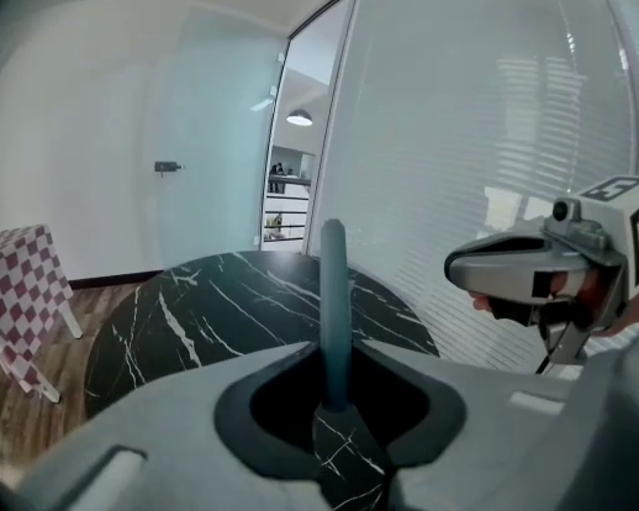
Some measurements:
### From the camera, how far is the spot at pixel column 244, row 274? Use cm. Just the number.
57.2

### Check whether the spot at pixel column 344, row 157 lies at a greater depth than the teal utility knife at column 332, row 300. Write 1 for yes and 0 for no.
1

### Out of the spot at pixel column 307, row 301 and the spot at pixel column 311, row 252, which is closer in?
spot at pixel column 307, row 301

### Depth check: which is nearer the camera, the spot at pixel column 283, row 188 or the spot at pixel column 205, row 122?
spot at pixel column 205, row 122

